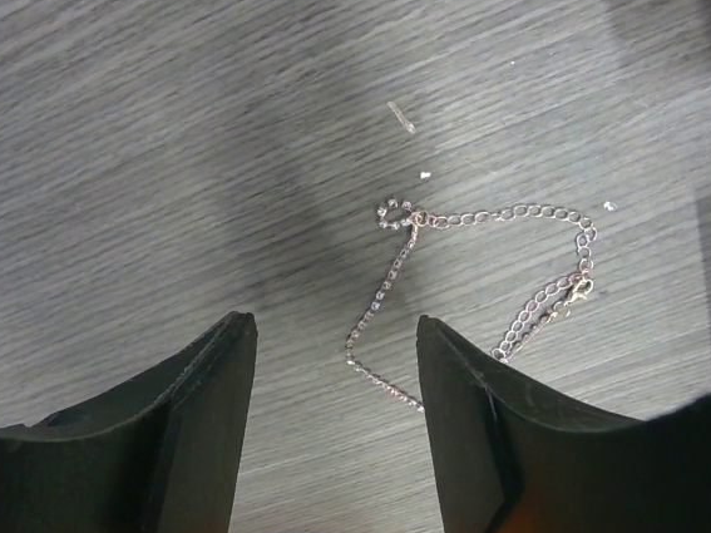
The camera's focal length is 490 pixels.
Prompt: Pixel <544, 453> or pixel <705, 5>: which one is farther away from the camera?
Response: pixel <705, 5>

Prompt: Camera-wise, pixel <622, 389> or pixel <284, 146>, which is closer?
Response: pixel <284, 146>

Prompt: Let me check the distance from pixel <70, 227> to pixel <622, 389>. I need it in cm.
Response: 19.1

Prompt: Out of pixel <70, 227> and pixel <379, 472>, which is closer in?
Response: pixel <70, 227>

